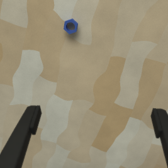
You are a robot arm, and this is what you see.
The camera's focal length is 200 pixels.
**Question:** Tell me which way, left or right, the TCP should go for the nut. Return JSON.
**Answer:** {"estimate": "left"}

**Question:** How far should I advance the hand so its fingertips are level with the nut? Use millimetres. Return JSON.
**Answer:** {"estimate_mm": 115}

